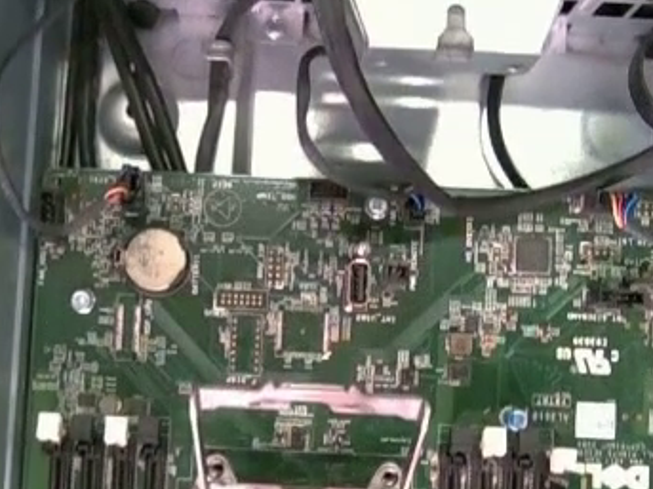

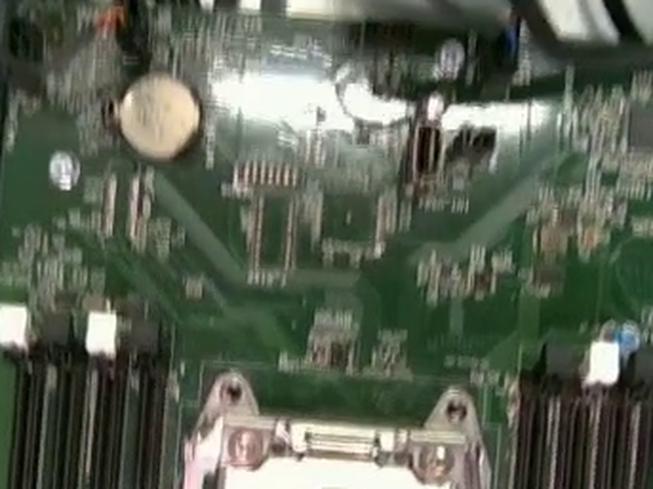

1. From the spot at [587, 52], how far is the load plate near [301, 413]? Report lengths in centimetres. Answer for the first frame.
16.3 centimetres
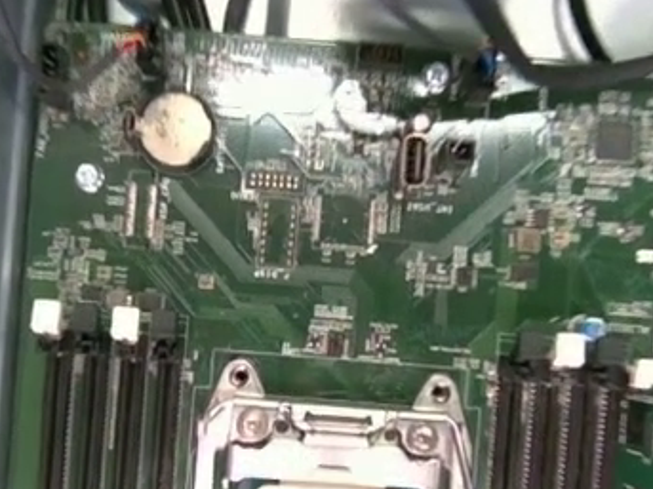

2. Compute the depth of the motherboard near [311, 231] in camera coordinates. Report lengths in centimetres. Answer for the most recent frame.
21.5 centimetres
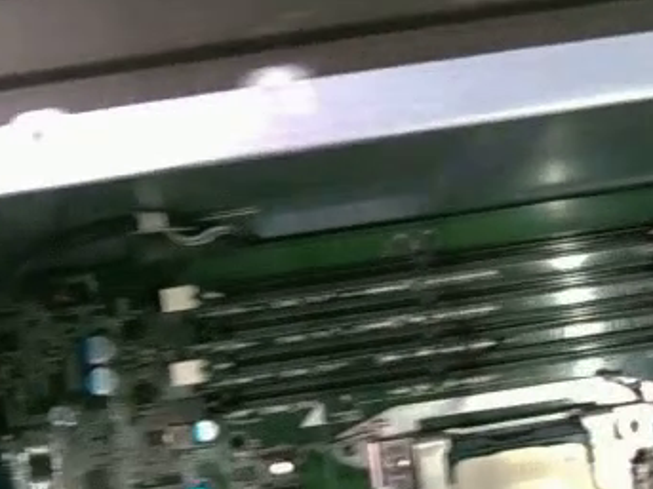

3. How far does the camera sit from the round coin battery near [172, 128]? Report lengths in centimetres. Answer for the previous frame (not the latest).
21.0 centimetres
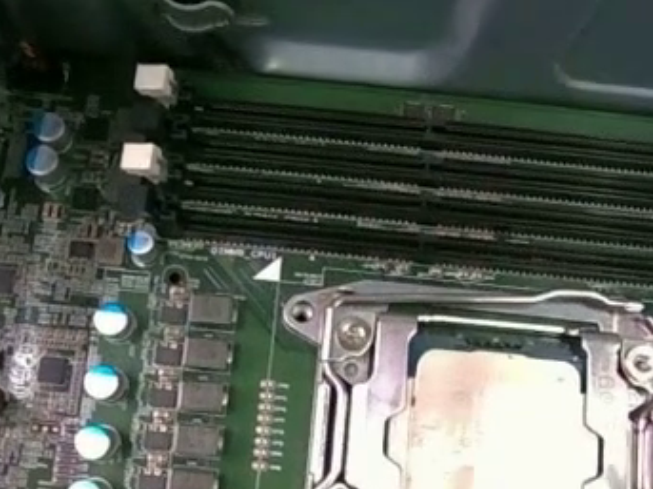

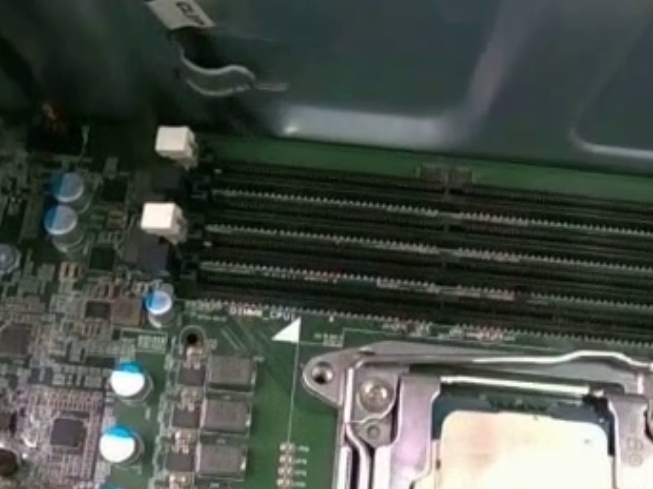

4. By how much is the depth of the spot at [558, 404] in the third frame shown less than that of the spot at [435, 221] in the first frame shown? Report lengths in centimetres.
4.6 centimetres
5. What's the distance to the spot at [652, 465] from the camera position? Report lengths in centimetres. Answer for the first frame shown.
24.3 centimetres
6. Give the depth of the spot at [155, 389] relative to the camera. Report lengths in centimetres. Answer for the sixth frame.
17.8 centimetres
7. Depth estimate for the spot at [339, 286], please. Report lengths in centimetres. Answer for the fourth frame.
22.3 centimetres
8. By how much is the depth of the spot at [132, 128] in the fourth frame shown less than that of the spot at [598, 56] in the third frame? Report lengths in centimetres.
15.6 centimetres
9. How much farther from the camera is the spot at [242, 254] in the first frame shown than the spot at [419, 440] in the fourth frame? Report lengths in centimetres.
3.4 centimetres
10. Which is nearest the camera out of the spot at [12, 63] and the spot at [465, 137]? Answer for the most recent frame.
The spot at [12, 63]
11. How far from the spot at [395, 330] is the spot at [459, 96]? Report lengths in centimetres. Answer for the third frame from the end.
15.2 centimetres
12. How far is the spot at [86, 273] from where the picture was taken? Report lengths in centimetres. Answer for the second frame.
18.8 centimetres
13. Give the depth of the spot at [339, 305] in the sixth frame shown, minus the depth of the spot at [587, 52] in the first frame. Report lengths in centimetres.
-9.4 centimetres
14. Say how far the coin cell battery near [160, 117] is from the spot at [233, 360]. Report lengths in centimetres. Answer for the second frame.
6.3 centimetres
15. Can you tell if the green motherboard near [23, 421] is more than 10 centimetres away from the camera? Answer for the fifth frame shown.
Yes
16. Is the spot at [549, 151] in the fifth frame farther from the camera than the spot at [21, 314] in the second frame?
Yes
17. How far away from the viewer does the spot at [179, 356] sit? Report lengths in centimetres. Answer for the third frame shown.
20.6 centimetres
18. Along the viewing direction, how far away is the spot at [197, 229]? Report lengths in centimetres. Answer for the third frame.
21.3 centimetres
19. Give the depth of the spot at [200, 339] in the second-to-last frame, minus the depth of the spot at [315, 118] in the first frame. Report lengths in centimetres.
-9.3 centimetres
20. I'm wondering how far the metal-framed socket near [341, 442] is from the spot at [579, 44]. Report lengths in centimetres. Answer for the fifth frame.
10.9 centimetres
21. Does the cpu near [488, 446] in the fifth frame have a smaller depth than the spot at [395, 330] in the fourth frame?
Yes
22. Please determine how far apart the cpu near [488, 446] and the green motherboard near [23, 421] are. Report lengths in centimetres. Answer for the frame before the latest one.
11.0 centimetres
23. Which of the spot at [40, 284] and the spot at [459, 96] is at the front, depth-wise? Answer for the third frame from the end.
The spot at [459, 96]
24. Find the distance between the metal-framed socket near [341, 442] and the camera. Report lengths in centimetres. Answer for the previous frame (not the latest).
17.3 centimetres
